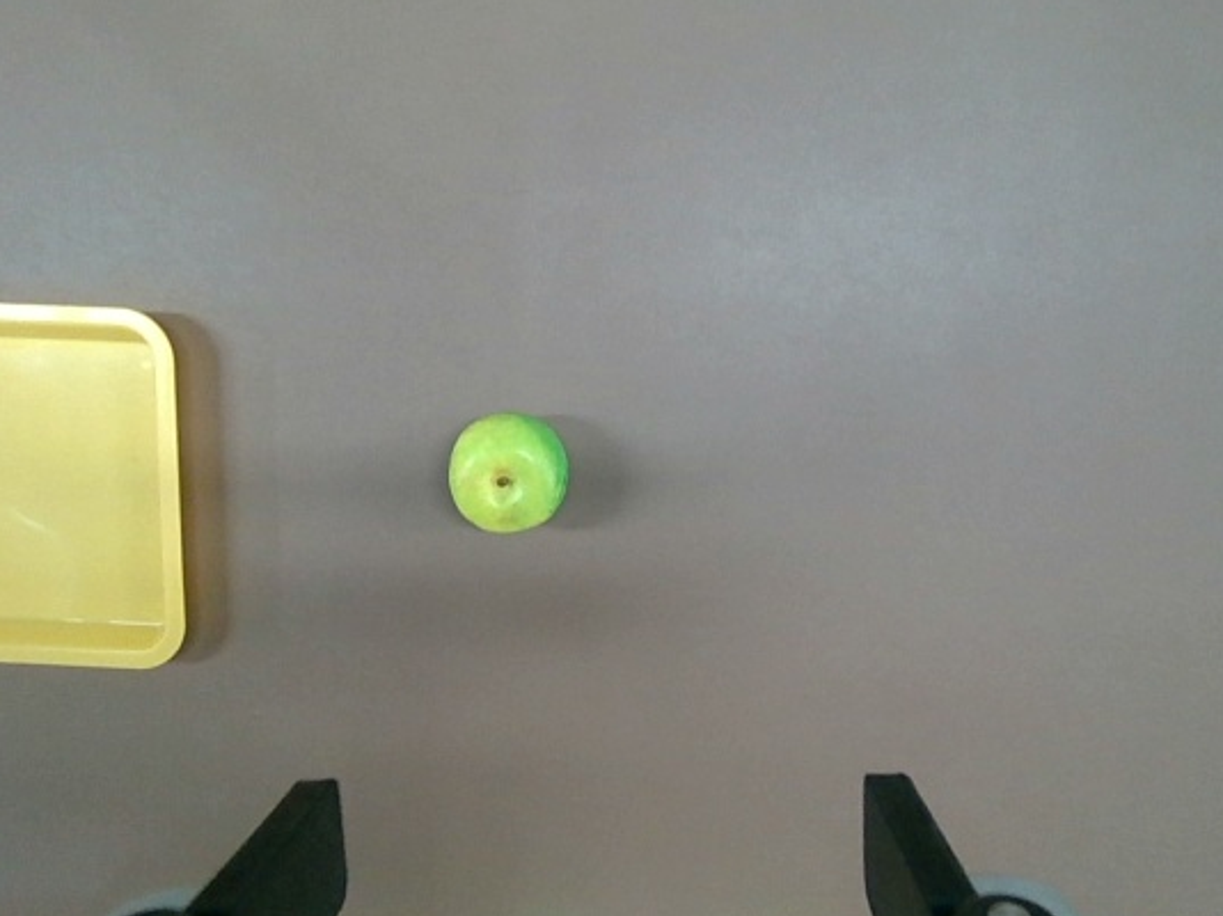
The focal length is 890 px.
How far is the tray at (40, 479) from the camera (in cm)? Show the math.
Actual size ~ 26.3 cm
Opposite edges: (57, 308), (57, 665)
Apparent size = 665 - 308 = 357 px
Distance = focal length * actual size / apparent size = 890 * 26.3 / 357 = 65.6 cm
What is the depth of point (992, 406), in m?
0.627
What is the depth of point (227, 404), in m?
0.651
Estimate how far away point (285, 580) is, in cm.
67.0
